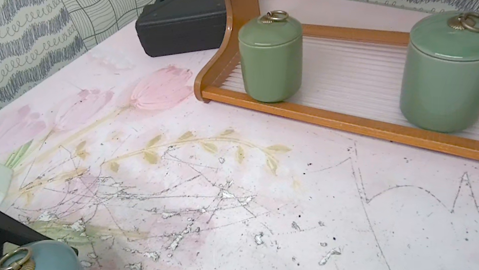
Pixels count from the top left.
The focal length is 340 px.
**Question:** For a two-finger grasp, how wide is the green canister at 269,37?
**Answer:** 0.071 meters.

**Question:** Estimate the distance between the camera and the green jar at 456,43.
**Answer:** 0.294 meters.

